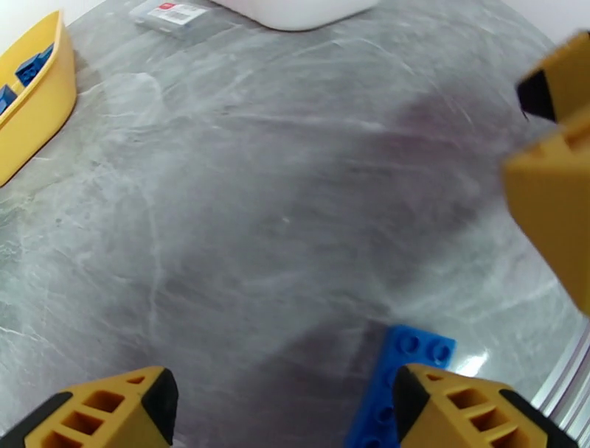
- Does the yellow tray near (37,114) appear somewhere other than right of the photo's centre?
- yes
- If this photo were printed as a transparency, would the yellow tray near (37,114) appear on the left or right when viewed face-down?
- right
